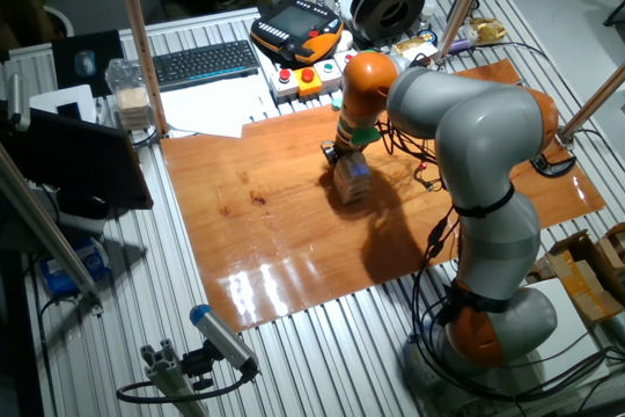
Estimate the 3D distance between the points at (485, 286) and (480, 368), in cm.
16.4
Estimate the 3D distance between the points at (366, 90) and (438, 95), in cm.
21.2
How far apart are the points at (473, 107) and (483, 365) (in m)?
0.472
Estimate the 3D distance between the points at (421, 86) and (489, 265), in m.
0.353
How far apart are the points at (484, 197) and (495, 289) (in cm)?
17.7
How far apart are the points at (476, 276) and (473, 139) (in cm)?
26.3
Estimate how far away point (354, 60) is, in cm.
114.7
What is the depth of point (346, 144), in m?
1.384
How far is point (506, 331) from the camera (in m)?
0.945
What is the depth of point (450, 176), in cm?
87.2
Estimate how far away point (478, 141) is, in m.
0.819
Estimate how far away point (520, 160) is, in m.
0.866
